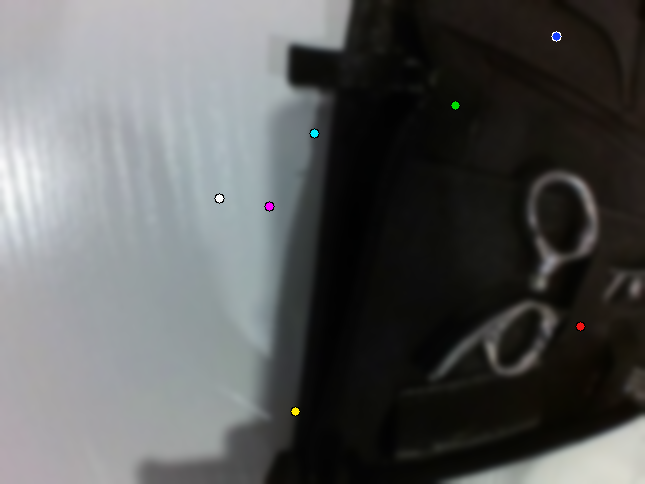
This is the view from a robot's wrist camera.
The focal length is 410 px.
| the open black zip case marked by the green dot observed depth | 8.6cm. |
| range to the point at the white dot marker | 7.8cm. |
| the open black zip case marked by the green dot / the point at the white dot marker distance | 5.6cm. |
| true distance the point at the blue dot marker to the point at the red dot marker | 9.0cm. |
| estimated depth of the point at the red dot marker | 11.4cm. |
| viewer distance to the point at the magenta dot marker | 8.2cm. |
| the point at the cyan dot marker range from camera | 8.3cm. |
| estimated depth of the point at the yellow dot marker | 9.0cm. |
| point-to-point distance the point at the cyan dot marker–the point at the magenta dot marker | 1.8cm. |
